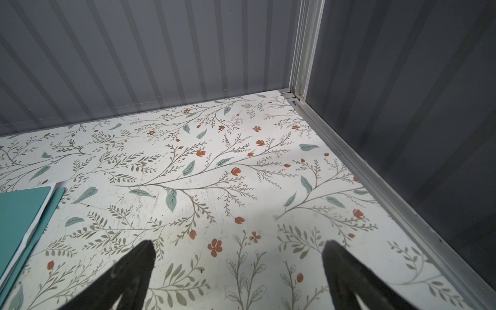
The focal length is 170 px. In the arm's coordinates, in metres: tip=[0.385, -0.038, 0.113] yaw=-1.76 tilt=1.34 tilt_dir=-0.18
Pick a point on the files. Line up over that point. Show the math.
Files: pixel (45, 200)
Spot straight below the gripper: (241, 300)
Error right in the image ≈ -0.272 m
Error up in the image ≈ 0.108 m
Image right, in the arm's axes = (cos(yaw), sin(yaw)) = (cos(-1.76), sin(-1.76)) = (-0.188, -0.982)
Image up, in the arm's axes = (-sin(yaw), cos(yaw)) = (0.982, -0.188)
Move = error right * image right + error up * image up = -0.272 * (-0.188, -0.982) + 0.108 * (0.982, -0.188) = (0.157, 0.247) m
Target = tip + move = (0.385, -0.038) + (0.157, 0.247) = (0.542, 0.209) m
Length of the move = sqrt(0.157^2 + 0.247^2) = 0.293 m
Lined up already (within 0.02 m)? 0.293 >= 0.02, so no
